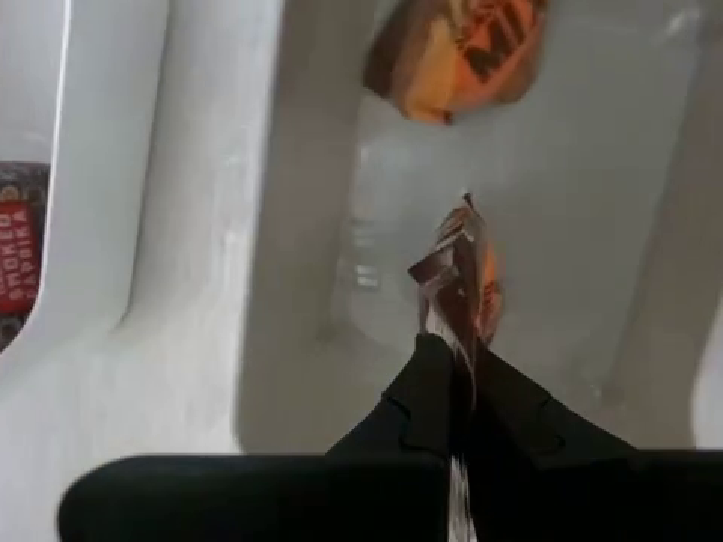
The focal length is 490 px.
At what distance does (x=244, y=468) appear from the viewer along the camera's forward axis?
36mm

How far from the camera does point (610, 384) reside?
197 mm

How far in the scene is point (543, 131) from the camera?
187mm

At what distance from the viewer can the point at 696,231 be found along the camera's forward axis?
0.16 meters

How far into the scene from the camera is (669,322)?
17.9 centimetres

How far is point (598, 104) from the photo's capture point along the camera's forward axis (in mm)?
181

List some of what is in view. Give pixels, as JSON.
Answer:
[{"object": "orange-brown packet", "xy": [461, 279]}]

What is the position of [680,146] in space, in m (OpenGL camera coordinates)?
(0.122, 0.048, -0.176)

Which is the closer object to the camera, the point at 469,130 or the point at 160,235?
the point at 469,130

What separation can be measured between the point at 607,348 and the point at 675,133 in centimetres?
8.9

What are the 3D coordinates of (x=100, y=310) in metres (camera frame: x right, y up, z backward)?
(-0.108, -0.017, -0.211)

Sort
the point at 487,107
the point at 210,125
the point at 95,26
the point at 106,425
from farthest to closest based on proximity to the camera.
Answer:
the point at 106,425 → the point at 210,125 → the point at 487,107 → the point at 95,26

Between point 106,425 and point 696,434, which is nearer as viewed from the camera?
point 696,434

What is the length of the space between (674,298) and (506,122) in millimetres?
92

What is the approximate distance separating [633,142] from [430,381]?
155 mm

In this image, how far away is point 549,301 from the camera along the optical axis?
197mm

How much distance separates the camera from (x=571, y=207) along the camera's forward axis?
0.19m

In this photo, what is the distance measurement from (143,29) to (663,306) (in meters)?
0.23
